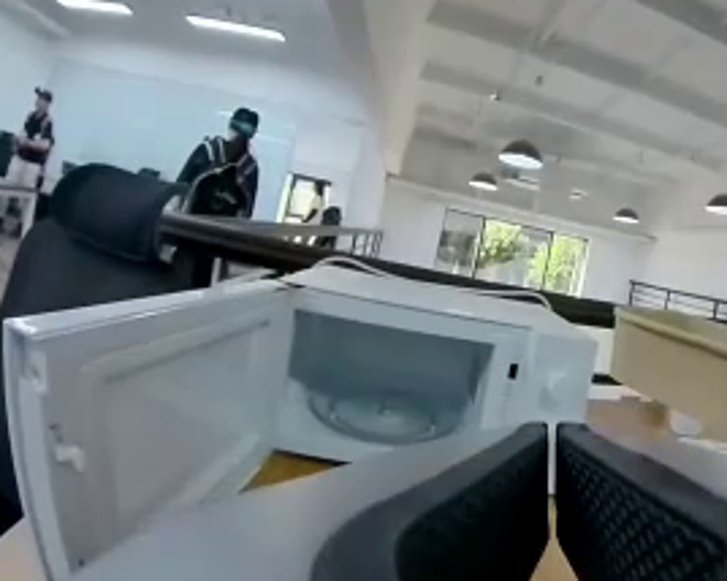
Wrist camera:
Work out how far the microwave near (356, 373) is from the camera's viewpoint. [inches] 30.8 inches or so.
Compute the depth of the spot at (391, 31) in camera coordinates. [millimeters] Estimated at 2873 millimeters.
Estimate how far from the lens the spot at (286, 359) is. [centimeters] Roughly 61.4 centimeters.
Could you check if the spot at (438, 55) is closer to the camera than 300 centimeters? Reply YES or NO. NO
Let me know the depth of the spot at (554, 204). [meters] 5.592 meters from the camera.
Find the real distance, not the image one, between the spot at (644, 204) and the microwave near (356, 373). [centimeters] roughly 629.8 centimeters
